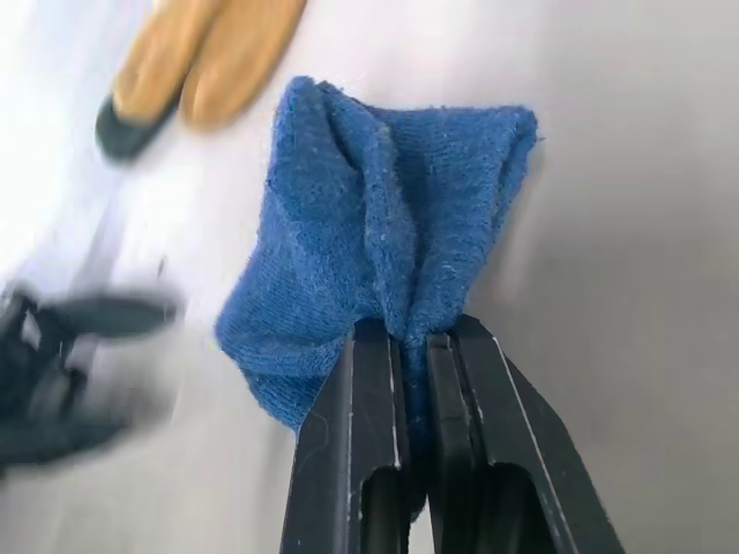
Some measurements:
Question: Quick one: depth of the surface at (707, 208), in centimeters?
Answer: Somewhere near 10.2 cm.

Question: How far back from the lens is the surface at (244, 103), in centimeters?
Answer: Its depth is about 23.6 cm.

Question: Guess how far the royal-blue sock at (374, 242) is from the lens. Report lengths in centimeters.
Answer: 8.8 cm.

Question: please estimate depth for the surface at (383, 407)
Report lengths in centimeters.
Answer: The depth is 6.3 cm.

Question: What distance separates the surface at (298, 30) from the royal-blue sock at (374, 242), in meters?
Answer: The distance is about 0.192 m.

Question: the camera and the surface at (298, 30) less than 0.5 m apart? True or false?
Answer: True.

